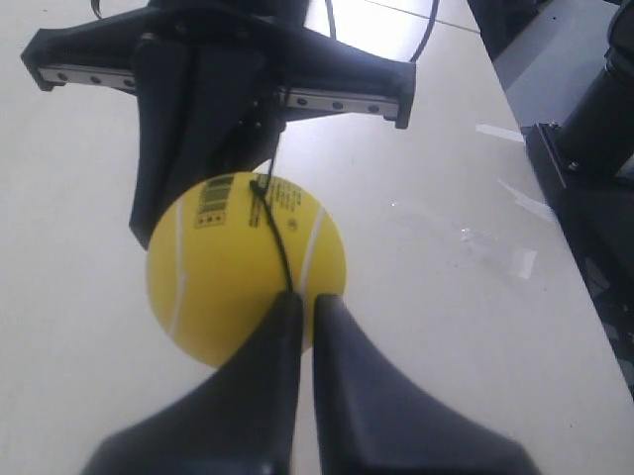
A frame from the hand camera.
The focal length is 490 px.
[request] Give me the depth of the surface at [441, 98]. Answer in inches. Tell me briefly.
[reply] It's roughly 22.8in from the lens.
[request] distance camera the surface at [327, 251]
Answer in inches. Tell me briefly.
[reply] It's roughly 5.3in from the lens.
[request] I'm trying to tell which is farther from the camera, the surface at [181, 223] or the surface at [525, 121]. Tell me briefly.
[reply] The surface at [525, 121], I'd say.
